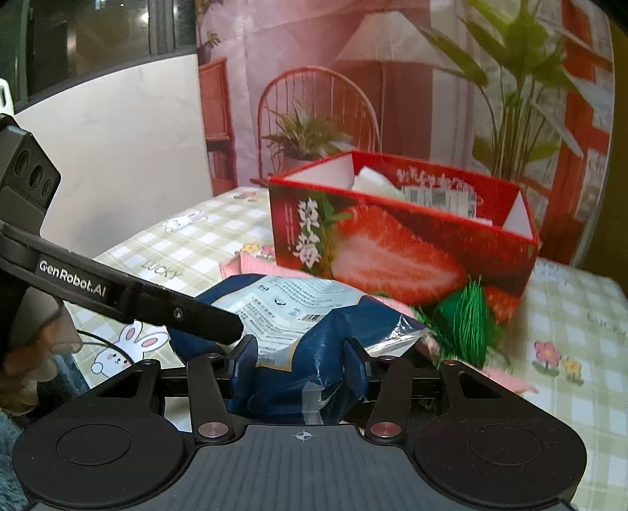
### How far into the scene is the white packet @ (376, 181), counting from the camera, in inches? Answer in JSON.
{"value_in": 17.3}

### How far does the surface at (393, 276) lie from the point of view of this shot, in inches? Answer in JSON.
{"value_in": 12.1}

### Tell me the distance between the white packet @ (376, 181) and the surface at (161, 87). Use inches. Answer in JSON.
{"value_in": 42.3}

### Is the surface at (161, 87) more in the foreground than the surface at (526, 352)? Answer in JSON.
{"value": false}

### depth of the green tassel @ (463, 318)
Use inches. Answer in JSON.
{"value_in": 9.1}

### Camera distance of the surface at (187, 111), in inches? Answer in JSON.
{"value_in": 41.1}

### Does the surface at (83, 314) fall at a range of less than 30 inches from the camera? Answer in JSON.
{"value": true}

